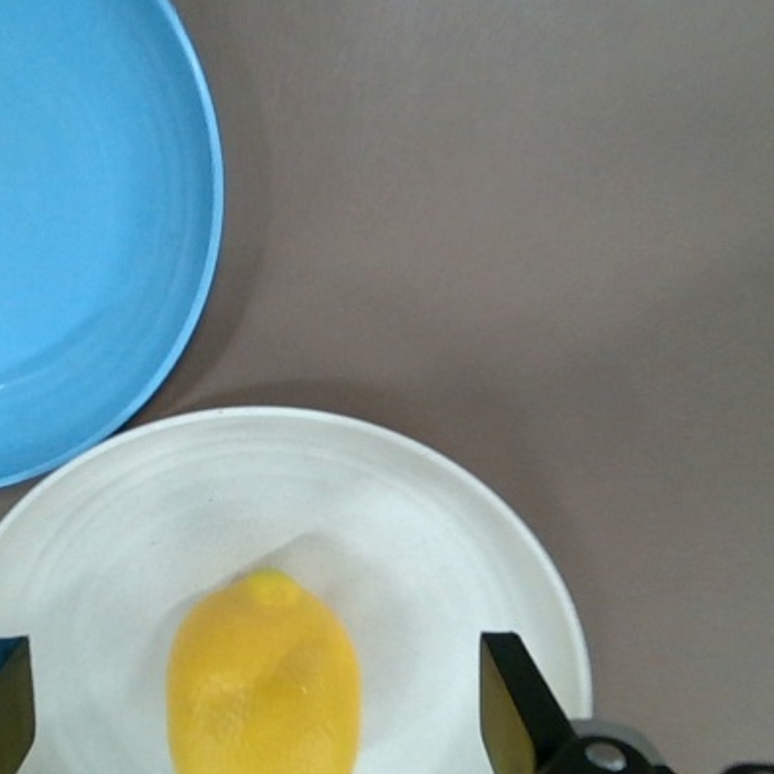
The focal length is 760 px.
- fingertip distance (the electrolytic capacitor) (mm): not found
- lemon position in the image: (265, 702)
